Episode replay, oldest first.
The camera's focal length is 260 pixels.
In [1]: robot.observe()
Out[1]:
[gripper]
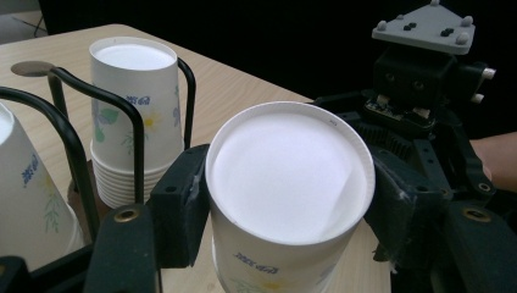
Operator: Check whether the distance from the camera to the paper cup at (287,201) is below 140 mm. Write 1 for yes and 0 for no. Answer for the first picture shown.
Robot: 1
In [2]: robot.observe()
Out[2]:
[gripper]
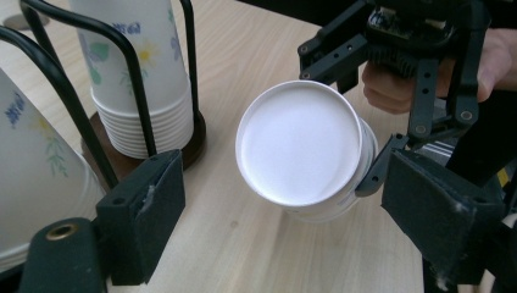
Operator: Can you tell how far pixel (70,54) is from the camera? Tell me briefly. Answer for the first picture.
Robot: The depth is 424 mm.
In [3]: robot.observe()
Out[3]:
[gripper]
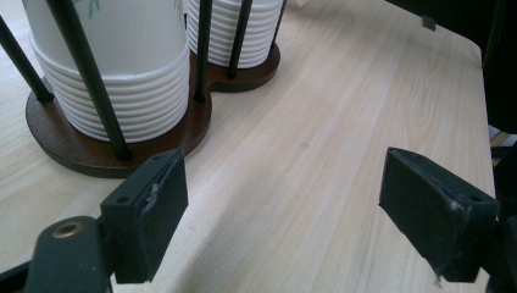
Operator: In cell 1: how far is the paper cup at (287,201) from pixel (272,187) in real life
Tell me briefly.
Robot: Around 6 mm, point to point.
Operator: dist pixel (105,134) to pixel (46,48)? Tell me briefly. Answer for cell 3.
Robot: It comes to 49 mm.
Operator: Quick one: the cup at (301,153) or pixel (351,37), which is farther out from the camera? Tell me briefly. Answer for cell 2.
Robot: Pixel (351,37), I'd say.
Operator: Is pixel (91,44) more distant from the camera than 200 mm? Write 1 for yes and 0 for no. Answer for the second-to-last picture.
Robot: 0
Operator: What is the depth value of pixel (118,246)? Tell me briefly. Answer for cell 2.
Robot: It's roughly 63 mm from the lens.
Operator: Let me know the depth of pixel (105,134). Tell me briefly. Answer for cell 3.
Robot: Pixel (105,134) sits about 145 mm away.
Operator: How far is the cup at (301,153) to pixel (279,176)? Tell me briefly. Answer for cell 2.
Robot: I'd say 14 mm.
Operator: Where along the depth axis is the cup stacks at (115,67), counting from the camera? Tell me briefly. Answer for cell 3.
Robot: 114 mm, roughly.
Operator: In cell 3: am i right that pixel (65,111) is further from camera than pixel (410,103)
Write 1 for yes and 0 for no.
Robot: 0
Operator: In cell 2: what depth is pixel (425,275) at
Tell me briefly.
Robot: 203 mm or so.
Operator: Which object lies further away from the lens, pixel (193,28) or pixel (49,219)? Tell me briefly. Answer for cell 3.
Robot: Pixel (193,28).
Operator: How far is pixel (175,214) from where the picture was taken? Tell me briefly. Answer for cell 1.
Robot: Maybe 69 mm.
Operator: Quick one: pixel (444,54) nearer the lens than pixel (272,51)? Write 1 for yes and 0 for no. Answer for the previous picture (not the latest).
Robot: 1
